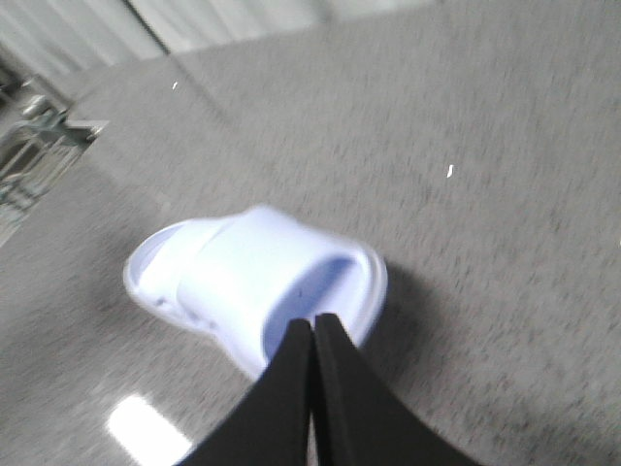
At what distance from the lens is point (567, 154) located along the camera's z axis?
323 mm

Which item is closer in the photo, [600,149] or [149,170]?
[600,149]

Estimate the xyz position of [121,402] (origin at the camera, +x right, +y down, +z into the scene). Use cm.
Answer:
(-15.9, 14.8, 39.5)

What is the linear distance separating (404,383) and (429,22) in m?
0.39

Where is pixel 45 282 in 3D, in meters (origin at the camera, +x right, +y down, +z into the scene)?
(-0.339, 0.074, 0.604)

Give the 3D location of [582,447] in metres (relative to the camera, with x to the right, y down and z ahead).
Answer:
(0.123, 0.103, 0.220)

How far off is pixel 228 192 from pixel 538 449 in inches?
14.81

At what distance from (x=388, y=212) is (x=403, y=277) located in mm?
64

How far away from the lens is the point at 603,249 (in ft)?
0.89

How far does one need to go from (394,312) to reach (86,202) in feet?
1.79

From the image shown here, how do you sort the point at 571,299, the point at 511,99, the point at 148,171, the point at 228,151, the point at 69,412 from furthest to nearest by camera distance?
the point at 148,171 > the point at 228,151 > the point at 69,412 > the point at 511,99 > the point at 571,299

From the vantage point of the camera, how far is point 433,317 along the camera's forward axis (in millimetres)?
298

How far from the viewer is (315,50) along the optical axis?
24.17 inches

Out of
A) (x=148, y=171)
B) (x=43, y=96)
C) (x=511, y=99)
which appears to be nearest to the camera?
(x=511, y=99)

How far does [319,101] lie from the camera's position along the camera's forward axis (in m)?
0.53

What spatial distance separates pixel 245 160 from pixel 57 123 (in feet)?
2.25

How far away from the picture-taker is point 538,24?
1.374ft

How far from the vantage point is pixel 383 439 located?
0.07m

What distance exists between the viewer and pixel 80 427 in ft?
1.31

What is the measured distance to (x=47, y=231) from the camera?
70.1 cm

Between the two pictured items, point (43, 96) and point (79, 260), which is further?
point (43, 96)

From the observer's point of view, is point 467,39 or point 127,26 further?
point 127,26
